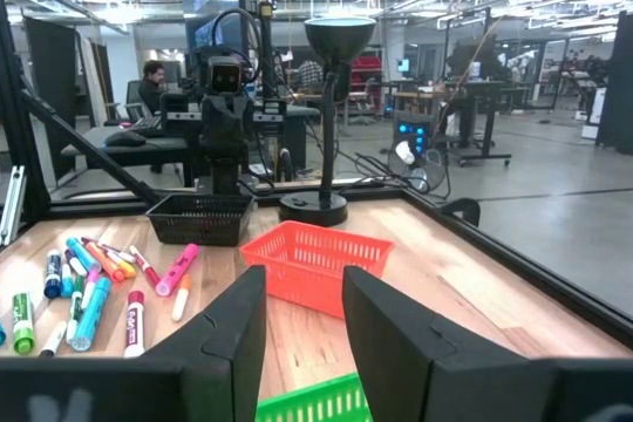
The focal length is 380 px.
(1) Were the pink marker at pixel (164, 287) exchanged with an item placed at the very middle of the picture, in which direction, right or left, would the item be carried?
Options: left | right
Solution: left
(2) Which way, left or right, should a helper shove the yellow-green marker at pixel (21, 299), as seen by the camera, so the gap between it and the gripper shrinks?
Options: left | right
Solution: right
(3) As seen from the camera, a string stretched from the yellow-green marker at pixel (21, 299) to the gripper would run in which direction, left or right?
Options: right | left
Solution: right
